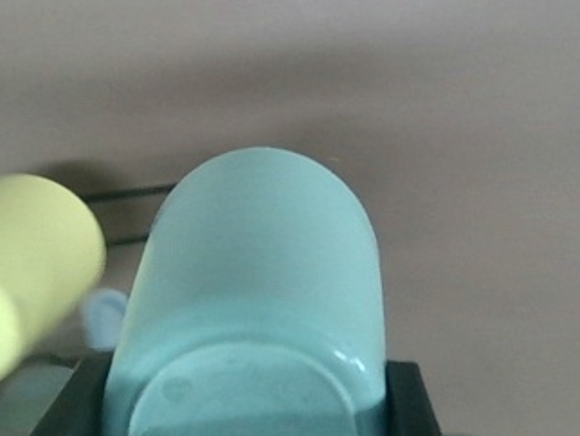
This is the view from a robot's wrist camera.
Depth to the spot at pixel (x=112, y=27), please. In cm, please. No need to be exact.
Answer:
39 centimetres
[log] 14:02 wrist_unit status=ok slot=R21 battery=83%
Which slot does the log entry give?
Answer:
R21
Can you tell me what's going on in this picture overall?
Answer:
A light teal cup-like object is tilted with its base toward the camera, with dark gripper parts on either side of it. A blurry pale yellow object and some dark rods are off to the left. The background is a plain, greyish-brown surface.
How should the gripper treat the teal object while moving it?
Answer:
Hold it firmly but gently by its sides, and set it down slowly so it doesn't get knocked or chipped.
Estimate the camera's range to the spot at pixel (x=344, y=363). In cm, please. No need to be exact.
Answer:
14 centimetres
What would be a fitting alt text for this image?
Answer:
A teal cup seen from its base between dark gripper fingers, with a yellow object to the left.
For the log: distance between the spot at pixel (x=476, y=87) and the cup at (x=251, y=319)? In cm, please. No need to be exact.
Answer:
29 centimetres
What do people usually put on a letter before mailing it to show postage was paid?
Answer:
A postage stamp
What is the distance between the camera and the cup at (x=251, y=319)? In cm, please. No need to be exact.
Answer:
14 centimetres
